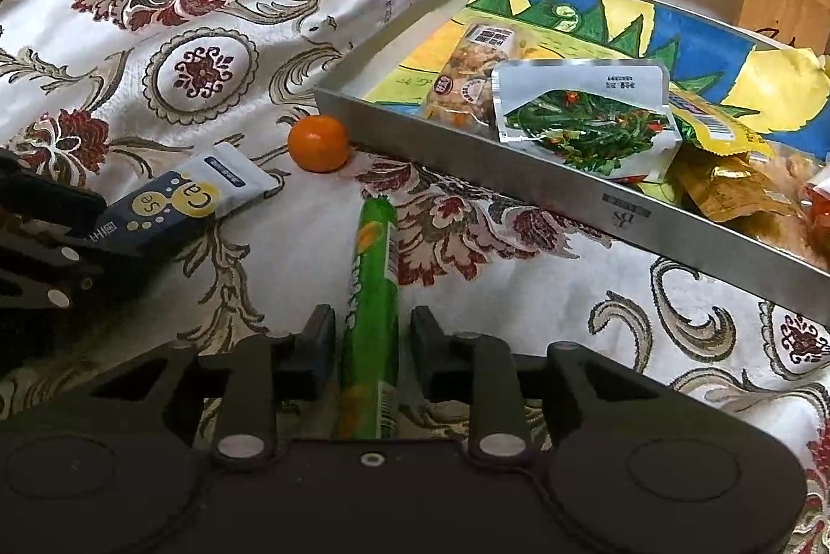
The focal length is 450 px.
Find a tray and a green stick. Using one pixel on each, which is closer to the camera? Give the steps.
Tray: pixel (487, 169), depth: about 21.3 cm
Green stick: pixel (373, 269), depth: about 15.1 cm
Comparison: 15.1 < 21.3
Answer: green stick
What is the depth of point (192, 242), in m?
0.19
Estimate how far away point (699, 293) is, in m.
0.16
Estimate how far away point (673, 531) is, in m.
0.03
